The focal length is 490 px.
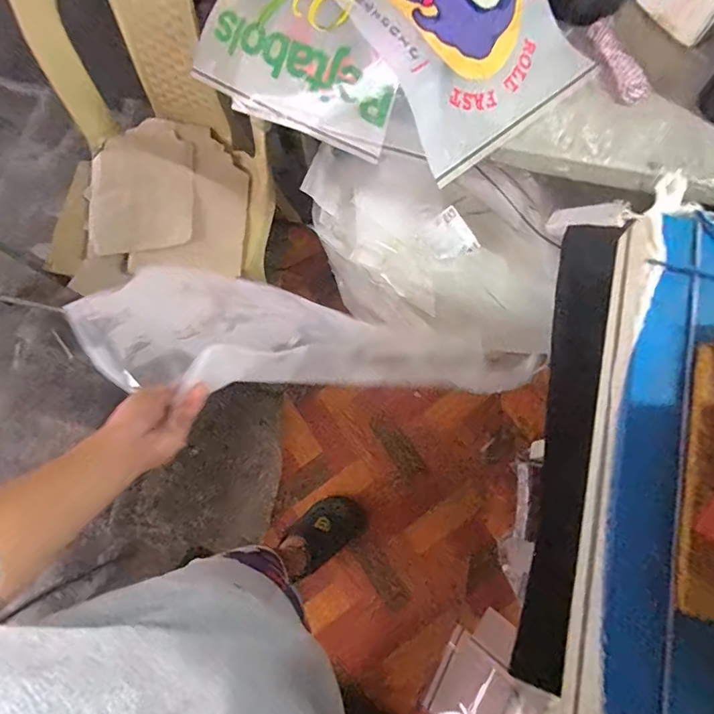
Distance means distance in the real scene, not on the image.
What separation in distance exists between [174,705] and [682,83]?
35.09 inches

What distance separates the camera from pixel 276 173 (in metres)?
1.331

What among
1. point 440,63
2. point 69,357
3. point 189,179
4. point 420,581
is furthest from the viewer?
point 69,357

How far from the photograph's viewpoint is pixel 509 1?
62.9 centimetres

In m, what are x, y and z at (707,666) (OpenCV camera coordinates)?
(0.199, 0.176, 0.279)

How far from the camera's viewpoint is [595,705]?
28.1cm

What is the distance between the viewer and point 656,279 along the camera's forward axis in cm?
34.0

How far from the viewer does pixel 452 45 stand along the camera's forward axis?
24.18 inches

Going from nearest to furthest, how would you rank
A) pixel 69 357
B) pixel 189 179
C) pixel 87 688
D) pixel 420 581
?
pixel 87 688 < pixel 189 179 < pixel 420 581 < pixel 69 357

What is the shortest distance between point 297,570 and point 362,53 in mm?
1101

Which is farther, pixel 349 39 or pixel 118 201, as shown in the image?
pixel 118 201

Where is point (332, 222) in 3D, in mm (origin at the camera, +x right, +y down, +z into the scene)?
(-49, -272, 991)

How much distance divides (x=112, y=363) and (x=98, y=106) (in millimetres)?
682

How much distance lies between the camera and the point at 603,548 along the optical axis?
1.014ft

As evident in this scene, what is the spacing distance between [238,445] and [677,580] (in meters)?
1.208

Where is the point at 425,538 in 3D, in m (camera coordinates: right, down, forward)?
(0.177, 0.466, 1.267)

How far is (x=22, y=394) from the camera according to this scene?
1.520 metres

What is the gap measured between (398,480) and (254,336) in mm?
828

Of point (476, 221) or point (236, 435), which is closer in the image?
point (476, 221)

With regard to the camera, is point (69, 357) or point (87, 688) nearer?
point (87, 688)

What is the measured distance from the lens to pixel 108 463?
1.623 feet

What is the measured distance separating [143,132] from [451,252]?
71.0 centimetres

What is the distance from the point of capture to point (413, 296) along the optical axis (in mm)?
865
